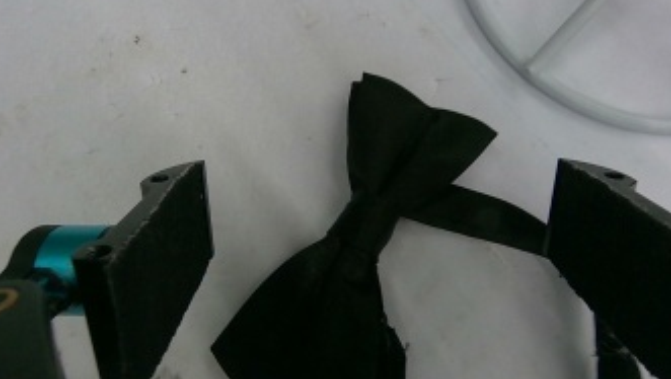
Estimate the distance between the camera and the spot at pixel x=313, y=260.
0.120 meters

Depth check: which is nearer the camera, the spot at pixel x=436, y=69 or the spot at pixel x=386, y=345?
The spot at pixel x=386, y=345

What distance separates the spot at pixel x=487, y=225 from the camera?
0.134 meters

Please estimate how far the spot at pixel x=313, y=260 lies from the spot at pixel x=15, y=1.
0.139 meters

